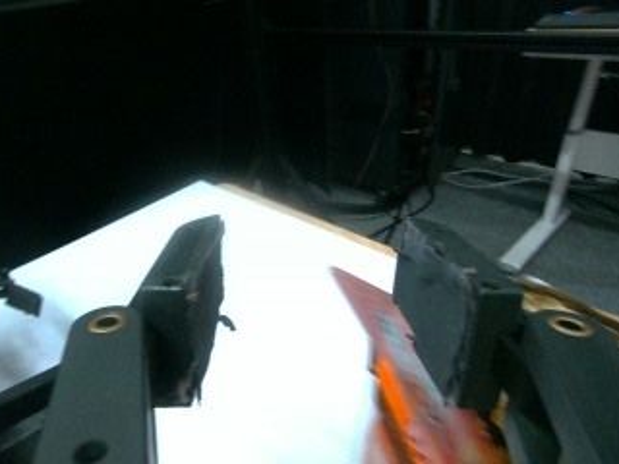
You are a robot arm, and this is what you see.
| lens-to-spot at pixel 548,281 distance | 4.9 feet. |
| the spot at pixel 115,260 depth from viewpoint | 2.0 feet. |
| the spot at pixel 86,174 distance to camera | 4.0 feet. |
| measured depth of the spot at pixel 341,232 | 2.2 feet. |
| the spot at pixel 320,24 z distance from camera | 5.2 feet. |
